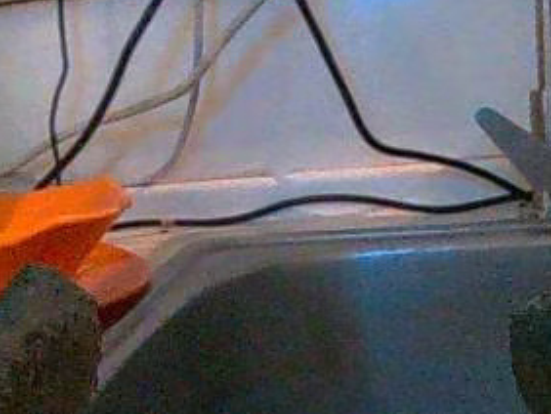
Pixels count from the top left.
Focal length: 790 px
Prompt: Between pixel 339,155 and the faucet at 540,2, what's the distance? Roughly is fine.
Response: 7 in

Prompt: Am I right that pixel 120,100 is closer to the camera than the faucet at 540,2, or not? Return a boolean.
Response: False

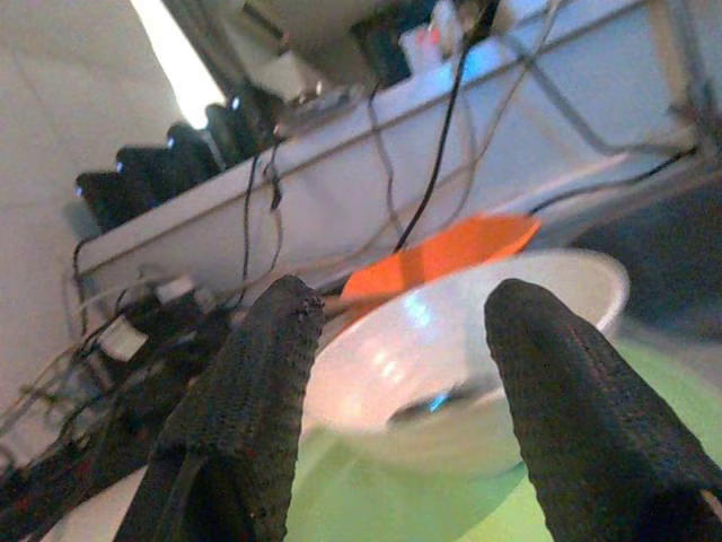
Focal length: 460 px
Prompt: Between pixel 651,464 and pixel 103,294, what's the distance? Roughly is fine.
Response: 31 in

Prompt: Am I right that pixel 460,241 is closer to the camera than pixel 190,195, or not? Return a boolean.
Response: True

